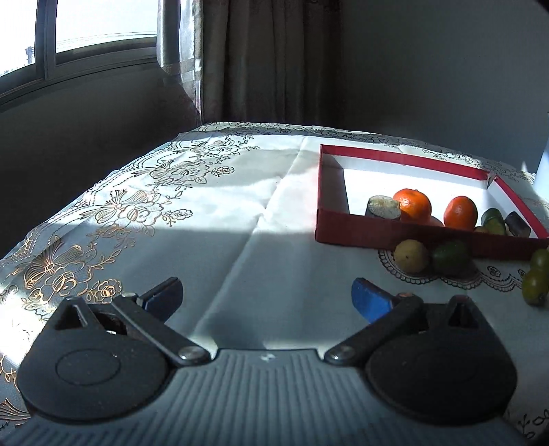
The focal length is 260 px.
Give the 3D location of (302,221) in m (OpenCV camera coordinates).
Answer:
(0.029, -0.002, 0.260)

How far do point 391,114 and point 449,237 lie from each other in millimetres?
1153

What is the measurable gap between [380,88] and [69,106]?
1.297m

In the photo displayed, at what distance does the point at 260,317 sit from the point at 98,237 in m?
0.195

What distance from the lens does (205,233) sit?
24.0 cm

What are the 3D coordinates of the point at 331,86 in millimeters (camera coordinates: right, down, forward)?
(293, -693, 1156)

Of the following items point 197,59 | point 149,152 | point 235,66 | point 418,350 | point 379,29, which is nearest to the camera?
point 418,350

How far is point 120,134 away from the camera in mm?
632

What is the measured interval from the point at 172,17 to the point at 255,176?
635 mm

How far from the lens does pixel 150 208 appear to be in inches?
10.88

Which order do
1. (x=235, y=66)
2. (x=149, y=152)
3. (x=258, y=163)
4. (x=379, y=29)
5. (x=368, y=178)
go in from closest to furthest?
(x=368, y=178), (x=258, y=163), (x=149, y=152), (x=235, y=66), (x=379, y=29)

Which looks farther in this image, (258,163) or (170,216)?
(258,163)

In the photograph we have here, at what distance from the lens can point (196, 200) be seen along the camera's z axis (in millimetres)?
292

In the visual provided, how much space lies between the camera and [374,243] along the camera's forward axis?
0.217 m

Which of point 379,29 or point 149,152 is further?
point 379,29

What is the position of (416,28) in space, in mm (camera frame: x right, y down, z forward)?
(701, -938, 823)

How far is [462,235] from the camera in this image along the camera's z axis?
0.192m

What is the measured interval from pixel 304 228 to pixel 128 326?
19.6cm

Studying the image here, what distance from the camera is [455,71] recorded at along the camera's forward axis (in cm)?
83.1

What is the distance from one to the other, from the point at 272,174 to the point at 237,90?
468 millimetres

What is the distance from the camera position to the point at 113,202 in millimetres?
286

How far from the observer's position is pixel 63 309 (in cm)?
6.9

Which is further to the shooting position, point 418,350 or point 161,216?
point 161,216
